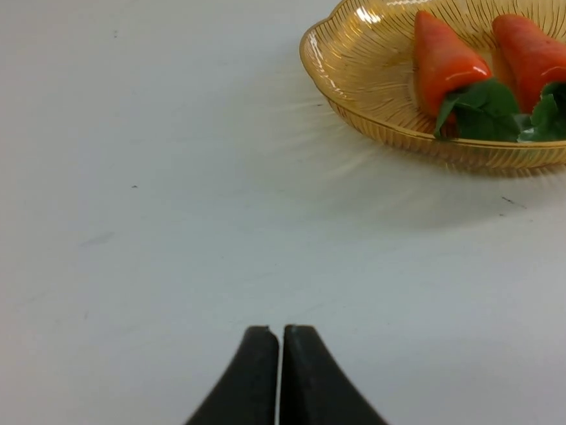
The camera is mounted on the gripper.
the white tablecloth at (44, 241) range from camera = 13.2 inches.
shallower of the surface at (103, 28) and the amber-yellow ribbed plastic plate at (367, 66) = The amber-yellow ribbed plastic plate at (367, 66).
the surface at (41, 73) range from camera = 19.7 inches.
camera range to the surface at (317, 99) = 16.7 inches.
